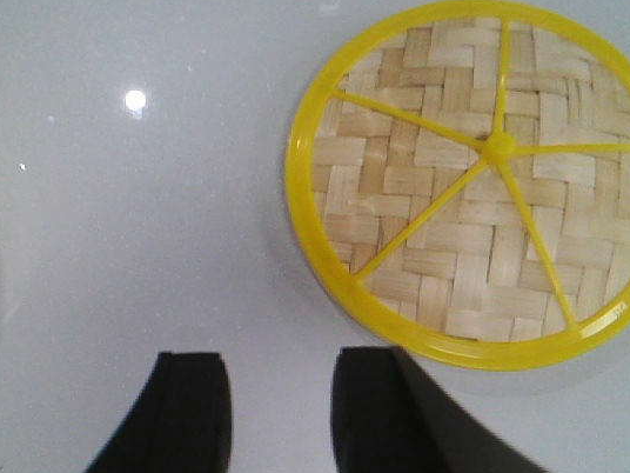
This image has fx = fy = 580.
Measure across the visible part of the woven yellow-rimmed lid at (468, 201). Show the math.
Physical span ≈ 21.7 cm
Opposite edges: (468, 0), (468, 366)
Span in pixels = 366 - 0 = 366 px
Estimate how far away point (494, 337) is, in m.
0.302
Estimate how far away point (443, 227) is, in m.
0.306
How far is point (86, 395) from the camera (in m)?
0.326
